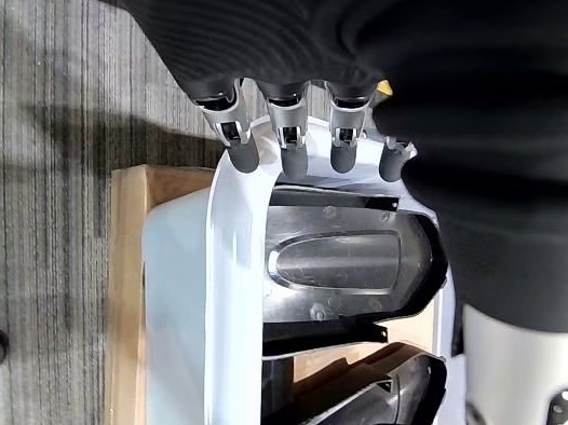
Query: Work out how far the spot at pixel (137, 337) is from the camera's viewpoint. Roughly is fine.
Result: 45 cm
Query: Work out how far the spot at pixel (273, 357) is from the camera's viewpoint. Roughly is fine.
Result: 28 cm
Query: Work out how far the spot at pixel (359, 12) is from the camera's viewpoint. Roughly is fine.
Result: 6 cm
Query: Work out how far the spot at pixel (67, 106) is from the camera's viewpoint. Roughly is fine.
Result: 56 cm
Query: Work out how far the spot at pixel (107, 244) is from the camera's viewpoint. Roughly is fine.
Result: 59 cm
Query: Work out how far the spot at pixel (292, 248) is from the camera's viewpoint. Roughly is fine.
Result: 31 cm
